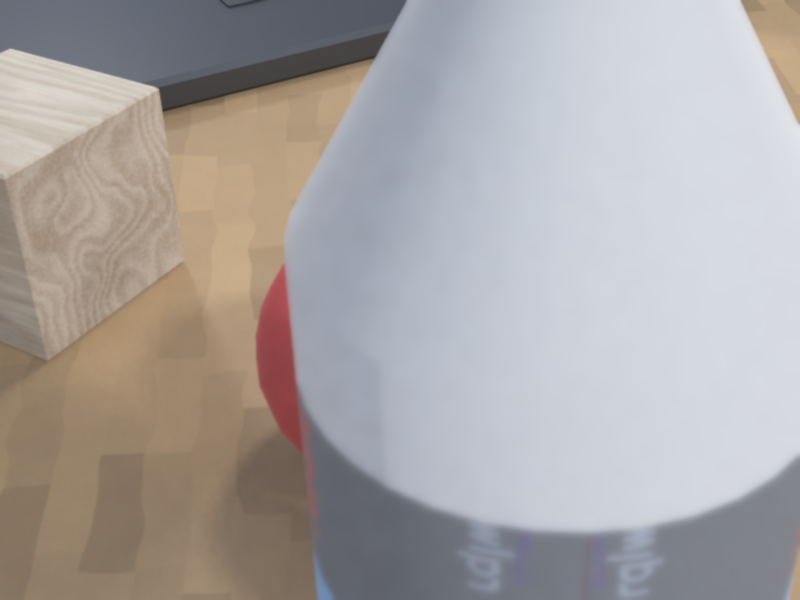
What's the range from the camera to the cube near (78, 199)? Give it in centimetres. Return JSON. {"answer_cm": 31.1}
Need depth of pixel (433, 481) from the camera. Give it in centimetres. Return JSON. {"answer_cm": 12.9}
how far behind pixel (291, 378), depth-wise, is pixel (772, 46)? Give it in centimetres. Return JSON. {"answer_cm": 20.9}
depth from camera for pixel (402, 500)
Give it in centimetres. Return JSON. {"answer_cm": 13.3}
Pixel (495, 89) is how far from the cube near (78, 199)? Give it in centimetres. Return JSON. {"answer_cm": 21.2}
How much extra depth does pixel (350, 67) have over pixel (495, 89)? Give it in centimetres. Return JSON. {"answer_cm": 33.9}
distance from camera to pixel (636, 506)? Give it in centimetres. Return JSON. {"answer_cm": 12.6}
